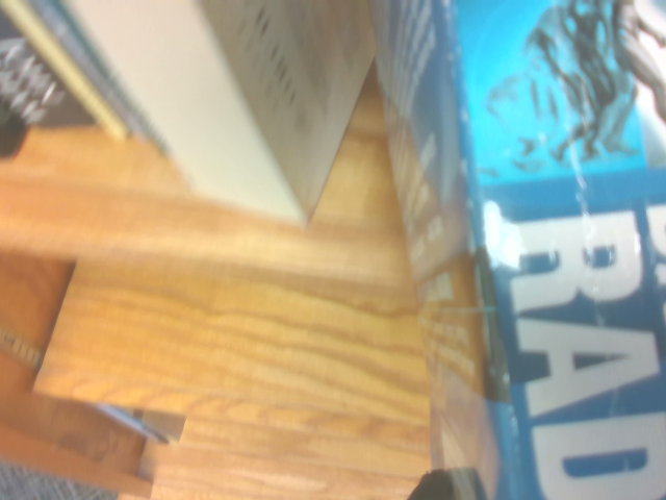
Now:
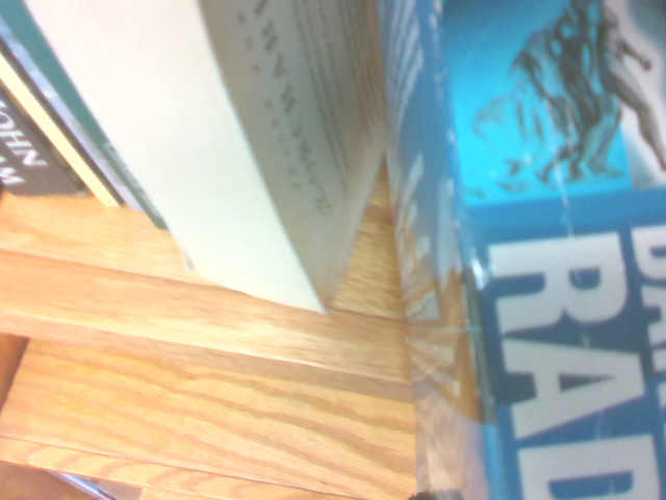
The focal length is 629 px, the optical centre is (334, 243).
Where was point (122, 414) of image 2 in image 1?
[156, 349]
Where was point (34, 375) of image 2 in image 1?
[74, 317]
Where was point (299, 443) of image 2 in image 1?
[319, 370]
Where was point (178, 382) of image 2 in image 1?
[206, 319]
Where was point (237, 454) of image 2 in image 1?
[263, 382]
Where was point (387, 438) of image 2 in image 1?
[402, 363]
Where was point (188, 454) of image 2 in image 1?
[219, 383]
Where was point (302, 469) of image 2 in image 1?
[323, 393]
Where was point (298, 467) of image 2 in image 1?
[319, 391]
